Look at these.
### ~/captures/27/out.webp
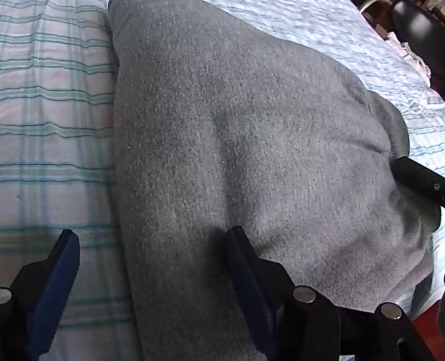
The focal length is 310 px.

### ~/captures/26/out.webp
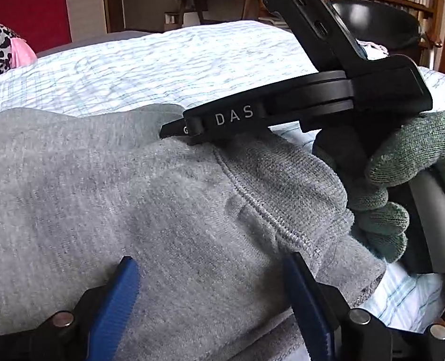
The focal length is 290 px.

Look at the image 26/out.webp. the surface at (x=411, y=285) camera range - 150 millimeters.
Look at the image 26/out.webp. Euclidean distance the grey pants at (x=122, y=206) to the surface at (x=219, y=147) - 68 millimeters.
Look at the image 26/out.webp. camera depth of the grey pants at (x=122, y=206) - 138 millimeters.
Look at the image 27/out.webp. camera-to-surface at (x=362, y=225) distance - 163 millimeters.
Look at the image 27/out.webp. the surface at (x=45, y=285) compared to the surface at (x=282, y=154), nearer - The surface at (x=45, y=285).
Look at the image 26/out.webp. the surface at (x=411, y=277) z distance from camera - 153 millimeters.
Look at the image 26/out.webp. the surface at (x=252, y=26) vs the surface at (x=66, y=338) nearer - The surface at (x=66, y=338).
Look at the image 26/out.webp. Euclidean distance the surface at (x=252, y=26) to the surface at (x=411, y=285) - 885 millimeters.
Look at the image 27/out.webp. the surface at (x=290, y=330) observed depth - 71 millimeters.
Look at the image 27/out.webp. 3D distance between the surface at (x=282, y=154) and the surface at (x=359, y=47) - 538 millimeters.
